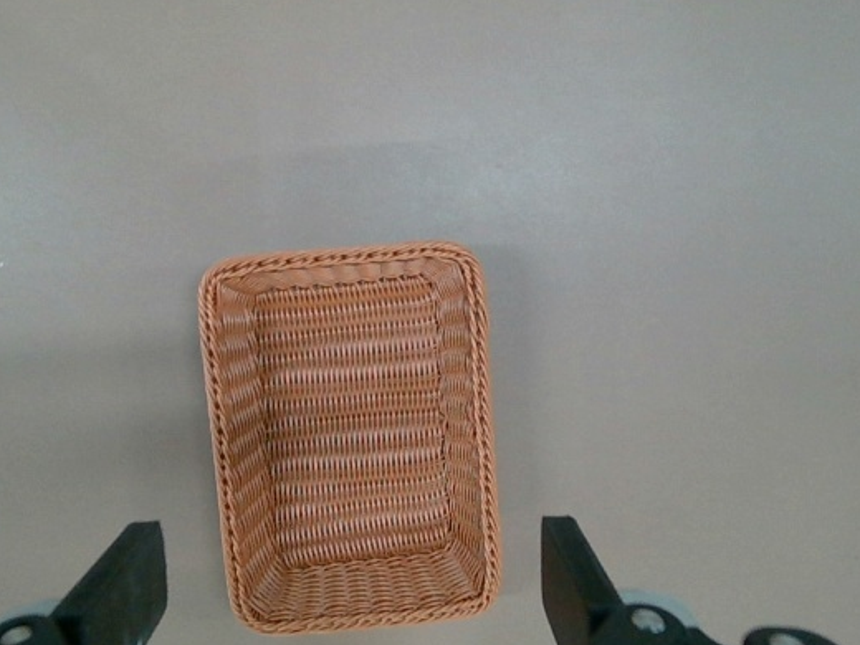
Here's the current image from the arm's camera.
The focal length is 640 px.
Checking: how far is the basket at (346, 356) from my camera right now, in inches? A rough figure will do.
24

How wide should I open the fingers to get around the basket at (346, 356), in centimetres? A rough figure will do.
24

